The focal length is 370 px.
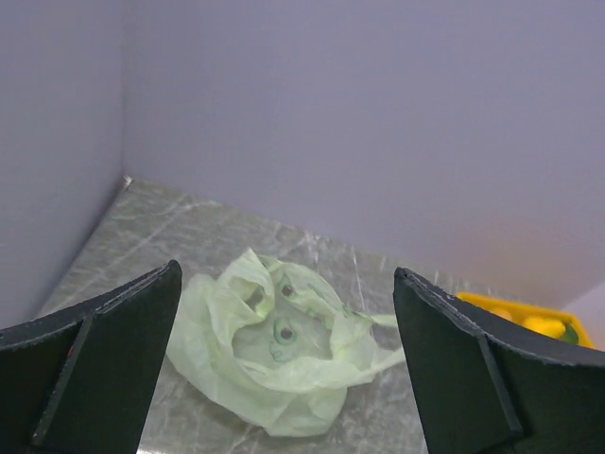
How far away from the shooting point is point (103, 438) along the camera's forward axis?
0.093 meters

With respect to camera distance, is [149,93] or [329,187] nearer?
[149,93]

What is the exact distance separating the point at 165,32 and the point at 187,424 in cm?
62.5

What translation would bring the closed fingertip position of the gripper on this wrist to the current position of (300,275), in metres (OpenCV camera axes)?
(0.004, 0.067, 0.528)

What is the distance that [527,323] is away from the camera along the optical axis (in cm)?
89.8

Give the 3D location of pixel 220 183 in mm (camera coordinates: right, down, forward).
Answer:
(-180, -104, 827)

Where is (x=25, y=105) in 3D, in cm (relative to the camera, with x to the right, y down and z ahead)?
(-32.3, -14.5, 42.8)

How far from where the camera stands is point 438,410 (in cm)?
10.1

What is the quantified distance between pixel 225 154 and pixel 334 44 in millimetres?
310

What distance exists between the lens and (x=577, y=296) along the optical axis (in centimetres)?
97.9

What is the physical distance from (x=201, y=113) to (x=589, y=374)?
743mm

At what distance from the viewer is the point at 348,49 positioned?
1.973 feet

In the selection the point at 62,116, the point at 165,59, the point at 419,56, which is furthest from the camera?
the point at 165,59

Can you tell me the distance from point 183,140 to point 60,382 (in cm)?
74.1

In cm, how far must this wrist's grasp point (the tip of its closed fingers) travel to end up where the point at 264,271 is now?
46.2

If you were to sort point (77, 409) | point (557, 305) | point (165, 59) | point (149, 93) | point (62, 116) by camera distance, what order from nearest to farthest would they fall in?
point (77, 409) < point (62, 116) < point (165, 59) < point (149, 93) < point (557, 305)

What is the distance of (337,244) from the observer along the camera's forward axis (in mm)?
906

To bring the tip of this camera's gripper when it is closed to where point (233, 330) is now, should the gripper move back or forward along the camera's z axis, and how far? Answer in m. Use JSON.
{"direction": "forward", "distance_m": 0.437}

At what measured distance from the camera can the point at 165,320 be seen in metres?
0.133

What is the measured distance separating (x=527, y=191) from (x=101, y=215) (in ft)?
2.923

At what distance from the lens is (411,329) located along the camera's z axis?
0.412 feet

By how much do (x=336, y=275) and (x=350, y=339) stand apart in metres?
0.232

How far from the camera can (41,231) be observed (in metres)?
0.548

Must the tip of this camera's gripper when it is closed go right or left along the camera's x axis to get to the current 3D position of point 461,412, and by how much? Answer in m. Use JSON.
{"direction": "right", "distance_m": 0.044}

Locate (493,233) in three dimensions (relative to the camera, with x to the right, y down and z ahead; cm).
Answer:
(44.7, 0.9, 85.3)

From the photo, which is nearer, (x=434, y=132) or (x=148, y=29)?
(x=148, y=29)

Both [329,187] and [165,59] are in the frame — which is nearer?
[165,59]
